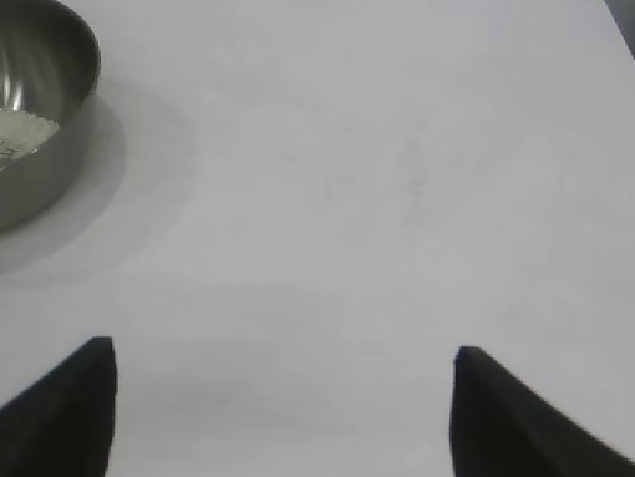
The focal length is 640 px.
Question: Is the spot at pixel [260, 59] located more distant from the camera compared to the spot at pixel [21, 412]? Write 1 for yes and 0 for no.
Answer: 1

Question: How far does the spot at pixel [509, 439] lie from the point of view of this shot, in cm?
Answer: 9.9

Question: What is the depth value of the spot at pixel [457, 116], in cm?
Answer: 52.0

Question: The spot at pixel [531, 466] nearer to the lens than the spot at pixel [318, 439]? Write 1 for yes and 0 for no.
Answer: 1

